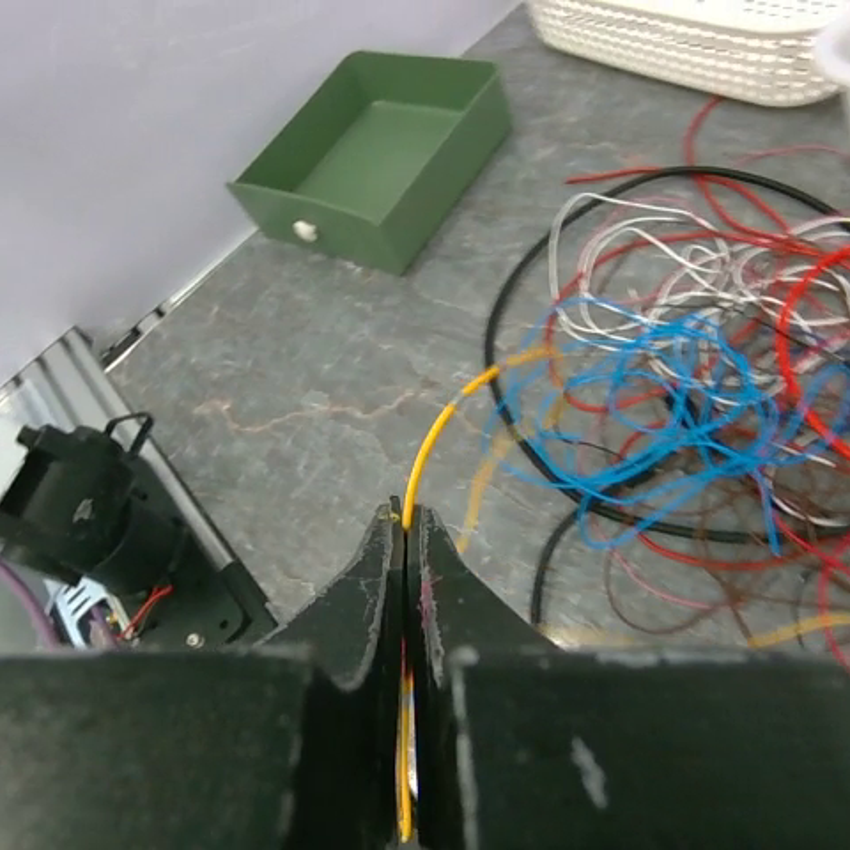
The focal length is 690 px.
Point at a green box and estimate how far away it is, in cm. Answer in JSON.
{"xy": [378, 149], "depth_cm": 67.5}
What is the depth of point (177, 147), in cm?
66.7
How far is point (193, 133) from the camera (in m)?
0.67
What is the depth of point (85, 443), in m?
0.41
